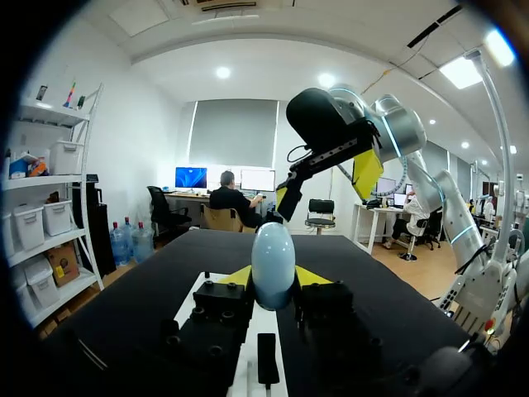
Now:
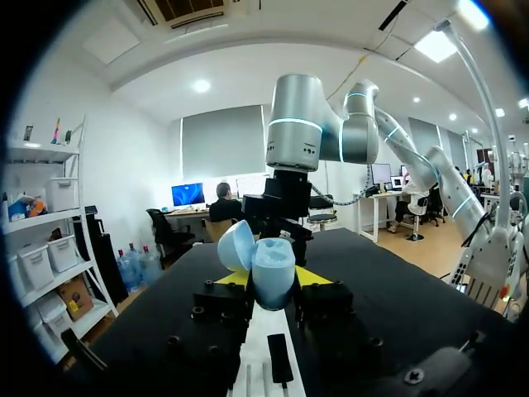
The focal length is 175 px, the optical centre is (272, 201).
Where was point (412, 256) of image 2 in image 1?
[404, 275]
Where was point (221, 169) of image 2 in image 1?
[228, 157]
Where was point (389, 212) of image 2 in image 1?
[387, 228]
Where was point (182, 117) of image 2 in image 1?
[197, 100]
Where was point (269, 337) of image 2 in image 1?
[259, 335]
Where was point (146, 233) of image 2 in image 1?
[143, 210]
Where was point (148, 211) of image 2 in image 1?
[149, 188]
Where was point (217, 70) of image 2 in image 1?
[240, 59]
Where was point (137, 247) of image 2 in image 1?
[132, 222]
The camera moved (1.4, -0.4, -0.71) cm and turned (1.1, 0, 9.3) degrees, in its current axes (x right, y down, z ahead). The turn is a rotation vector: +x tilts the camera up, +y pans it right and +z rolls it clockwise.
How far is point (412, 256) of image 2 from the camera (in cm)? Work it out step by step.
In image 1: (404, 275)
Lens distortion: too large to triangulate
Depth ≈ 143.3 cm
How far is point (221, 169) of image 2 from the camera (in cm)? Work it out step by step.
In image 1: (228, 157)
Lens distortion: small
Corrected for the turn = (228, 157) rotated by (-1.1, 0, -9.3) degrees = (222, 168)
Disparity in x = 222 - 221 = 1 px, too small to triangulate
Depth ≈ 290.1 cm
